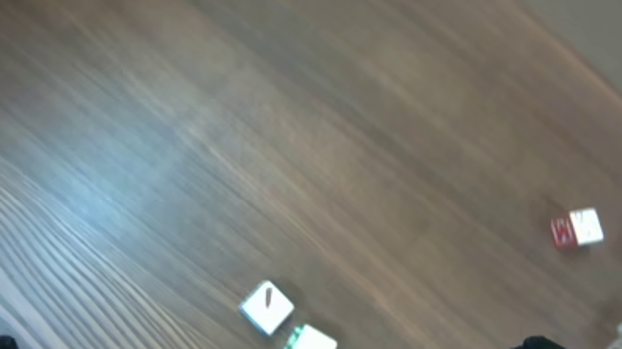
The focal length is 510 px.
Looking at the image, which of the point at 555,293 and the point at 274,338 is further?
the point at 555,293

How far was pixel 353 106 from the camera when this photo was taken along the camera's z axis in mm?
504

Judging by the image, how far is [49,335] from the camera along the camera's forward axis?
38.0 centimetres

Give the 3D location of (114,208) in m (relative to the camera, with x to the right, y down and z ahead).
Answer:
(-0.166, 0.028, 0.418)

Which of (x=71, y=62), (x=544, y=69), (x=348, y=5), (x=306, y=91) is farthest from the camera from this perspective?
(x=544, y=69)

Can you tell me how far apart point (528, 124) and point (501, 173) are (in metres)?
0.068

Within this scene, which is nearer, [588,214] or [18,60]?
[18,60]

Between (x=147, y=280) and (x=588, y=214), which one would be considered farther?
(x=588, y=214)

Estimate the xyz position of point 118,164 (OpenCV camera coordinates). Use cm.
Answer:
(-16.6, -0.9, 42.8)

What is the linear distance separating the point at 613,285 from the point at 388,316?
0.245m

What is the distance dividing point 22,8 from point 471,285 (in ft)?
1.584

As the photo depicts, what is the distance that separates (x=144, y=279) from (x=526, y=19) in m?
0.495

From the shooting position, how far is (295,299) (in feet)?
1.440

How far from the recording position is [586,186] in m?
0.553

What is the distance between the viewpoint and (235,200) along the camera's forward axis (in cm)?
44.8

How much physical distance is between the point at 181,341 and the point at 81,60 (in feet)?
0.857

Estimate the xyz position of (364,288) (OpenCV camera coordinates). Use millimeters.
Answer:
(47, 102, 458)

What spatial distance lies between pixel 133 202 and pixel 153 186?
2.2cm

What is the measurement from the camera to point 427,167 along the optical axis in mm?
508

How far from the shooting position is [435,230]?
49.2 centimetres

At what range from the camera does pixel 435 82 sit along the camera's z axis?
53.7 centimetres

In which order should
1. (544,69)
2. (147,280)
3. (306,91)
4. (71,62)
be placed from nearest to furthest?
1. (147,280)
2. (71,62)
3. (306,91)
4. (544,69)

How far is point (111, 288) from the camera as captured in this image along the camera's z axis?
0.401m
